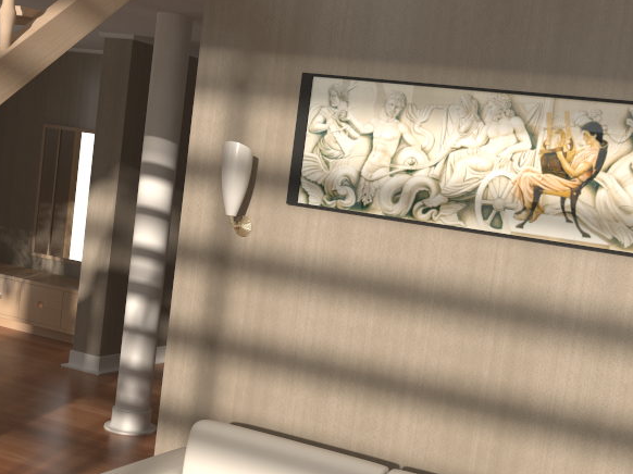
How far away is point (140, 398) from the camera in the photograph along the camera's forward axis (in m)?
5.63

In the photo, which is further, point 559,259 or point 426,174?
point 426,174

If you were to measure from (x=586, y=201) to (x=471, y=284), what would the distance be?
1.60 ft

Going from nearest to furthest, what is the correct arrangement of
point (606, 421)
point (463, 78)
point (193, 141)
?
point (606, 421), point (463, 78), point (193, 141)

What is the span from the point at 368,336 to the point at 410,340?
0.17 metres

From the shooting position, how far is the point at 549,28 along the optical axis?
10.4ft

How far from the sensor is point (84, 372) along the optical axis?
6971mm

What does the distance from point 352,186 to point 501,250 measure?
1.98 feet

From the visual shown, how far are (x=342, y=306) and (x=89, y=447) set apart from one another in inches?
92.6

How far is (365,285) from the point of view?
138 inches

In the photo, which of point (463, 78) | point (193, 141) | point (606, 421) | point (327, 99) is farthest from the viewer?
point (193, 141)

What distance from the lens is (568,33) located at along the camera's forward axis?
315 cm

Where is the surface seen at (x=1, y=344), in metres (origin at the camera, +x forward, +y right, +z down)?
(7.57, -2.43, 0.83)

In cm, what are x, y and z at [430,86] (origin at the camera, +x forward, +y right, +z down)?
(336, 40, -52)

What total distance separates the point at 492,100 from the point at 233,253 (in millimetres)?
1172

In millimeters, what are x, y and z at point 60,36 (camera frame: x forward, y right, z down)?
(3176, -819, -642)

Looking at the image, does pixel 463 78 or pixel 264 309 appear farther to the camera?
pixel 264 309

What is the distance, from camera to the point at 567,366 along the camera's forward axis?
315 centimetres

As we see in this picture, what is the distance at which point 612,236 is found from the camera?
3.07 metres

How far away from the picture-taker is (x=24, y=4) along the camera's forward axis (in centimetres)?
602

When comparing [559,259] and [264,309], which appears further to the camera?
[264,309]

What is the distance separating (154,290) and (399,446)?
2521 millimetres

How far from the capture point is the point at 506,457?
10.6 ft
